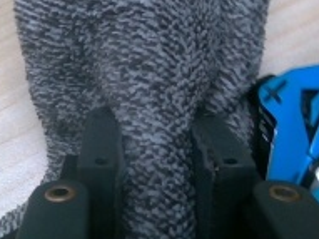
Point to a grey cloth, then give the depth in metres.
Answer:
[146,39], 0.084 metres

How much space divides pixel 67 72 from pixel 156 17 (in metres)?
0.027

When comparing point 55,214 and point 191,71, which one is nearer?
point 55,214

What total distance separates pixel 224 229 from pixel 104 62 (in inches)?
1.79

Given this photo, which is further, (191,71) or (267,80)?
(267,80)

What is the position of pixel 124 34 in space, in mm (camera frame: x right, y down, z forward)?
(-8, -20, 84)

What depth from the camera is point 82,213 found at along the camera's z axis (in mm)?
60

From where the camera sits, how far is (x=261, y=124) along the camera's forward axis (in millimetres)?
109

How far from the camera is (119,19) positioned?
8.4 centimetres

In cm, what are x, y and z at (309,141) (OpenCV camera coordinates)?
(4.4, 0.6, 11.2)

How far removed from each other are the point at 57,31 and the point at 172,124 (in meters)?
0.037

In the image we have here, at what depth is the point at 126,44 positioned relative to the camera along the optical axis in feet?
0.274

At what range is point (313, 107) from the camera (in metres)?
0.117

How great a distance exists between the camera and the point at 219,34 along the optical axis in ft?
0.325

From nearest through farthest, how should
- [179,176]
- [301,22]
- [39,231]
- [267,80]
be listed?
[39,231] → [179,176] → [267,80] → [301,22]

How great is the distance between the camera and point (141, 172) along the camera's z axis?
8.0cm

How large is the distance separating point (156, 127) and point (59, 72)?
3.0 centimetres

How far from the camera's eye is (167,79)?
0.275ft
